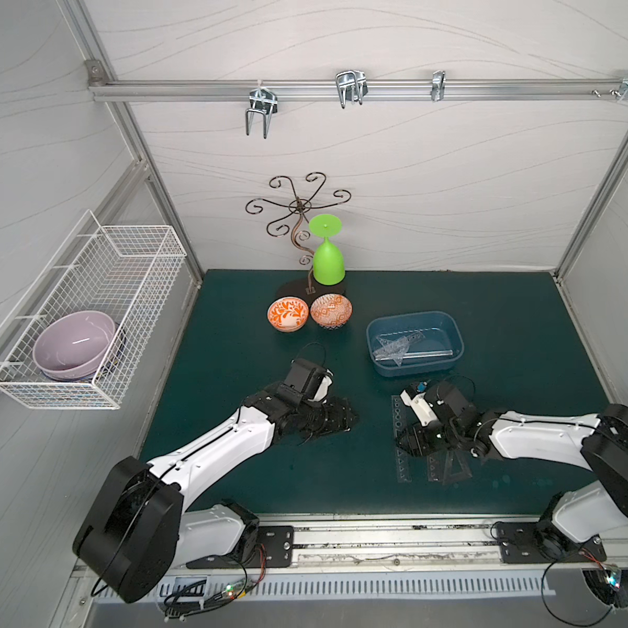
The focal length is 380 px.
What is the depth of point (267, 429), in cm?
57.8
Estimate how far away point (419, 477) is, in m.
0.832
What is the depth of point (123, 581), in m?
0.401
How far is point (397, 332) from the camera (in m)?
1.084
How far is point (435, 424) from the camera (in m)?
0.782
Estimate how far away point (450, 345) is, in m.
1.051
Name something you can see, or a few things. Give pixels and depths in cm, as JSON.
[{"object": "blue plastic storage box", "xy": [404, 344], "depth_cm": 105.2}, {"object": "thin clear straight ruler", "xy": [396, 355], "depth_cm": 102.4}, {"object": "white wire basket", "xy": [112, 286], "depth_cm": 77.0}, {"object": "aluminium base rail", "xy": [438, 545], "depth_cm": 76.8}, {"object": "green plastic goblet", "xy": [328, 265], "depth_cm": 94.0}, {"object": "brown metal cup stand", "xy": [306, 287], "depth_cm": 115.5}]
